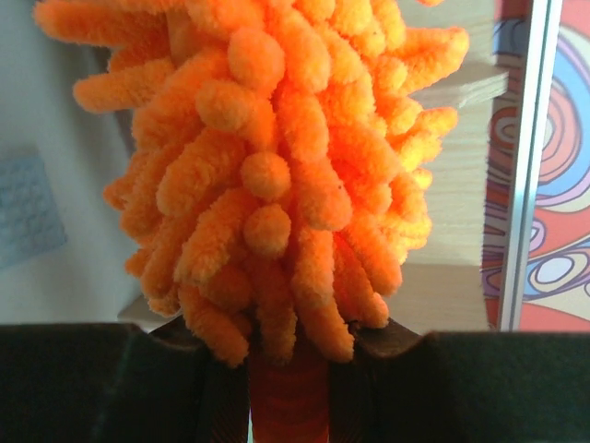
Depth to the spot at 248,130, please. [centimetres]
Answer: 7.0
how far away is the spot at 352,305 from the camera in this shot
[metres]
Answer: 0.085
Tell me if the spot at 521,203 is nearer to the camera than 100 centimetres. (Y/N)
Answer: Y
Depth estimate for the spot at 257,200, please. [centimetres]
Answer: 7.4
